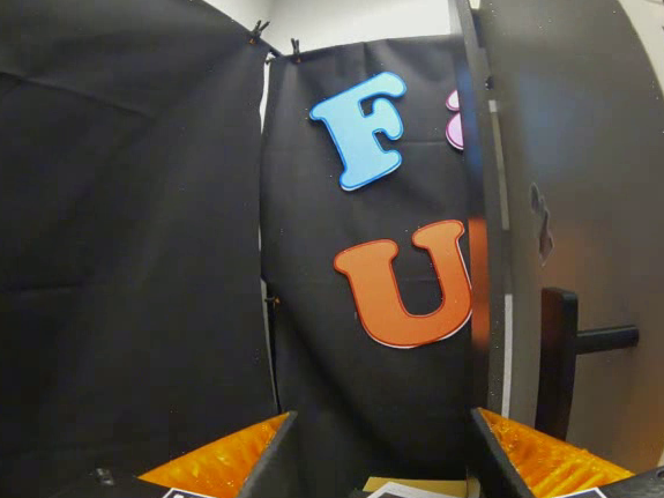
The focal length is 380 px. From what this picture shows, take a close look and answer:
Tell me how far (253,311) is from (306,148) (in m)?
0.479

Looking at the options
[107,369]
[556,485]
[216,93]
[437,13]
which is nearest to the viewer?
[556,485]

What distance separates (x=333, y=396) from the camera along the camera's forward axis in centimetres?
85.7

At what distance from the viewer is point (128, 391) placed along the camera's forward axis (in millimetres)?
553

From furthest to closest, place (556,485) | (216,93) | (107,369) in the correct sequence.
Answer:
(216,93), (107,369), (556,485)

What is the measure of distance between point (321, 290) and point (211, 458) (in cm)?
77.4

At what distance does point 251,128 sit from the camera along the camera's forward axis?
2.886 feet

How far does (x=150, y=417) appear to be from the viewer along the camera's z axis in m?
0.578

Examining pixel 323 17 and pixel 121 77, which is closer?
pixel 121 77

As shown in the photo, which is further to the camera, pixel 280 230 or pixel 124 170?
pixel 280 230

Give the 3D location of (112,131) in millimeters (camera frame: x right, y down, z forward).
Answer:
(-405, -236, 551)

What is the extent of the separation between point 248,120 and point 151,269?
0.487 metres

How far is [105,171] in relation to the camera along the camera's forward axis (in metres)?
0.549

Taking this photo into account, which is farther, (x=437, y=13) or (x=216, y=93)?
(x=437, y=13)

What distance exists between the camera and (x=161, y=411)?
0.601m

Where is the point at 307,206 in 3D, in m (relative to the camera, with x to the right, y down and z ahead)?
(-0.061, -0.118, 0.900)

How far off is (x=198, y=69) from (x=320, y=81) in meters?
0.354

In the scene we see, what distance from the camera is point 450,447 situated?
76.4 cm

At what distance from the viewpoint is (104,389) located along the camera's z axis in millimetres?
512

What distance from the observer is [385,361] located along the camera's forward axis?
0.823 metres

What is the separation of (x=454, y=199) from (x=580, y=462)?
787 millimetres

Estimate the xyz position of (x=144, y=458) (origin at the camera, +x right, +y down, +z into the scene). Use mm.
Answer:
(-382, 446, 537)

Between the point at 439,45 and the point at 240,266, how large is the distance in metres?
0.828
